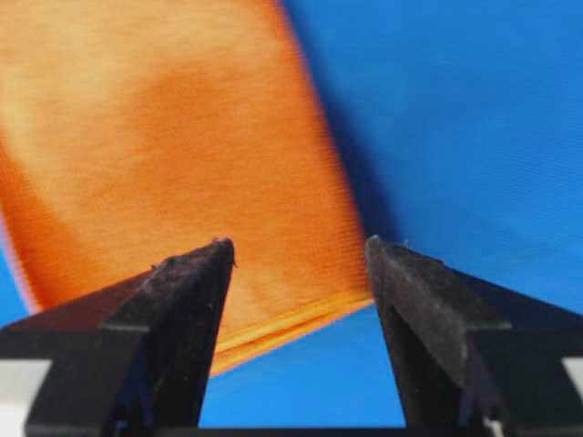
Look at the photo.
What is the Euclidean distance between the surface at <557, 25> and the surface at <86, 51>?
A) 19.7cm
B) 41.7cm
A
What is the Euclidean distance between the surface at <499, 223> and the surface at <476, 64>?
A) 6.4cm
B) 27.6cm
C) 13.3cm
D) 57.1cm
A
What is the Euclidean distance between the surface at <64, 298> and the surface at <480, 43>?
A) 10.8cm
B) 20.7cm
B
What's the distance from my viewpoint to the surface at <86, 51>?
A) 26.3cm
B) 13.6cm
A
